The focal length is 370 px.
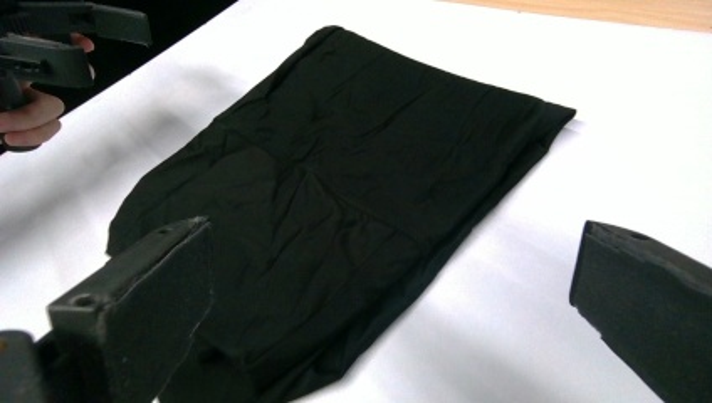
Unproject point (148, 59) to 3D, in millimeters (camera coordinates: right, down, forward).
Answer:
(-305, -209, 534)

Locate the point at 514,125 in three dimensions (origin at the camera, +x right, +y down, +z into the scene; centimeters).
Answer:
(9.3, -4.5, 21.3)

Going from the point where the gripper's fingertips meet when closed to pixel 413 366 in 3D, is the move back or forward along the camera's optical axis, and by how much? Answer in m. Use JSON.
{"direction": "forward", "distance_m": 0.047}

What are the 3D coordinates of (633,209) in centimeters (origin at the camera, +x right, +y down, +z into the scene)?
(13.3, 0.4, 17.4)

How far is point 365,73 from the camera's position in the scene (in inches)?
11.51

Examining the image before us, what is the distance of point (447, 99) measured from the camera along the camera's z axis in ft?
0.81

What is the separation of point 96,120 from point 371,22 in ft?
1.11

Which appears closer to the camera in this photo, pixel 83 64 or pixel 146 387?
pixel 146 387

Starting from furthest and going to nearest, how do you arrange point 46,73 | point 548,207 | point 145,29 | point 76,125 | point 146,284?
point 76,125 → point 145,29 → point 46,73 → point 548,207 → point 146,284

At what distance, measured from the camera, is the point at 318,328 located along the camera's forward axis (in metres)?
0.18

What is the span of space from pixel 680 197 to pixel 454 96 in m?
0.14

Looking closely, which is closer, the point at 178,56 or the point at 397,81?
the point at 397,81

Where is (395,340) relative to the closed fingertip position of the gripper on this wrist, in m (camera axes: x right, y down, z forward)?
(0.010, 0.058, 0.056)

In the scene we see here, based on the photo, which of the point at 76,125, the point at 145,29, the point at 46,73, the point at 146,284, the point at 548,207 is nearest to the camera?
the point at 146,284

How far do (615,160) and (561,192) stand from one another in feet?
0.12

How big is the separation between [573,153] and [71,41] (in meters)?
0.37

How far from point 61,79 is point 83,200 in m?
0.15

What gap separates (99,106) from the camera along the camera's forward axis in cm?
44.6

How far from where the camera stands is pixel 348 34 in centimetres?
31.5

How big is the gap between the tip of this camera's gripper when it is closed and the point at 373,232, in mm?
94

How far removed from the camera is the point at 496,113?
0.737 feet

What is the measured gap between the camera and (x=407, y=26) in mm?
349

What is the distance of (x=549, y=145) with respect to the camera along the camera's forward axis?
209 mm

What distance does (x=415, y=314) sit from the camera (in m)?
0.17

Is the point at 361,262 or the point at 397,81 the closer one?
the point at 361,262

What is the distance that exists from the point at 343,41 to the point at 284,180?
143 mm

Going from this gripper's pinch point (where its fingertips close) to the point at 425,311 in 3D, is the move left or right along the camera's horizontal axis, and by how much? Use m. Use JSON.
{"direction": "right", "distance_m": 0.024}
